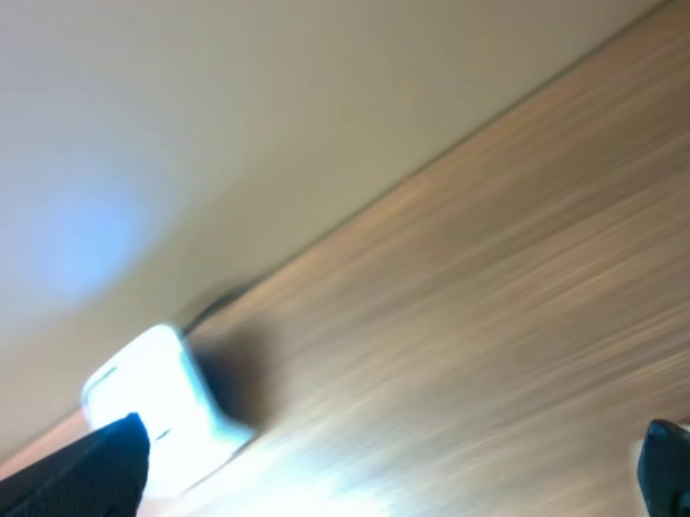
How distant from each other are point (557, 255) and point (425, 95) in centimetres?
16.9

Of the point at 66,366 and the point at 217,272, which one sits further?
the point at 66,366

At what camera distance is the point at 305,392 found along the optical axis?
0.472m

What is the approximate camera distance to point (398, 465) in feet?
1.308

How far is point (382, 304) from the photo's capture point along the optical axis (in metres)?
0.457

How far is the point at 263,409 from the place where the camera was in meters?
0.493

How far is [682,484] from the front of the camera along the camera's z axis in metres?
0.076

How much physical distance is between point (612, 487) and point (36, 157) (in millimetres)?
444

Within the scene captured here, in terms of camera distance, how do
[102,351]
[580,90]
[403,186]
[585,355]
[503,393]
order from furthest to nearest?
[102,351], [403,186], [580,90], [503,393], [585,355]

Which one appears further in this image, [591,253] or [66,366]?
[66,366]

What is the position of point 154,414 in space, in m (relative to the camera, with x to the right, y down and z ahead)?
(-0.167, 0.138, 0.470)

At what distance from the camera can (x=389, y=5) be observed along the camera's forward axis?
346mm

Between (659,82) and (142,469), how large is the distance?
0.442 meters

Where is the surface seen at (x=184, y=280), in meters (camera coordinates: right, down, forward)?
(-0.159, 0.022, 0.530)

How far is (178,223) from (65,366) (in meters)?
0.253

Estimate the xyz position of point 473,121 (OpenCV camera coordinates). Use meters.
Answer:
(0.119, -0.126, 0.459)

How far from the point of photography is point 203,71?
1.150 feet

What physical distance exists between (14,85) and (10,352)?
32.4 cm

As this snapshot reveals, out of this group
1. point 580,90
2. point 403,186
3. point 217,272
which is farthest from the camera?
point 217,272

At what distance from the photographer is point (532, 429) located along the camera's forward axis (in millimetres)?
352

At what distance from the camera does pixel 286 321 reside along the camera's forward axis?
0.513m

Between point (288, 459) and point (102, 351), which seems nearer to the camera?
point (288, 459)

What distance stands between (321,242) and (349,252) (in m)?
0.038
